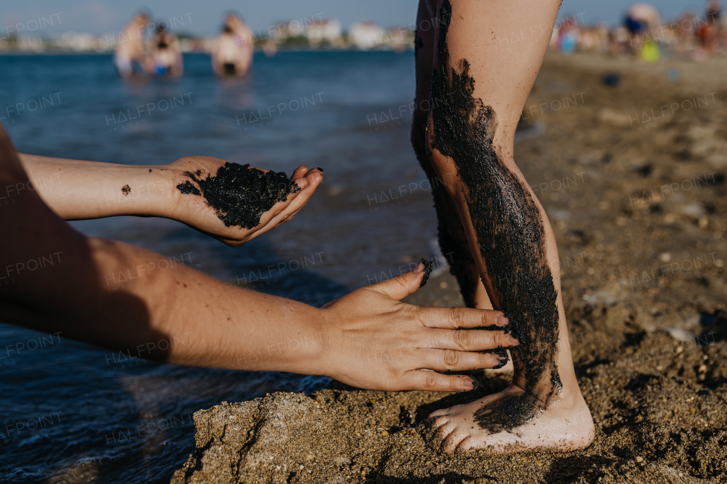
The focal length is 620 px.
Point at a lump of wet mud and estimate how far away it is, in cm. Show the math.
Pixel: (241, 192)
Edge pixels: (176, 187), (296, 191)
Size in the image = √((296 - 176)² + (191 - 187)²) = 120 px
True size ≈ 12.5 cm
Distance = focal length · true size / size in the image = 620 · 12.5 / 120 = 64.6 cm
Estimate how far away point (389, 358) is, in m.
0.60
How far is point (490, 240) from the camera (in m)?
0.59
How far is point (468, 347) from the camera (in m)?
0.60
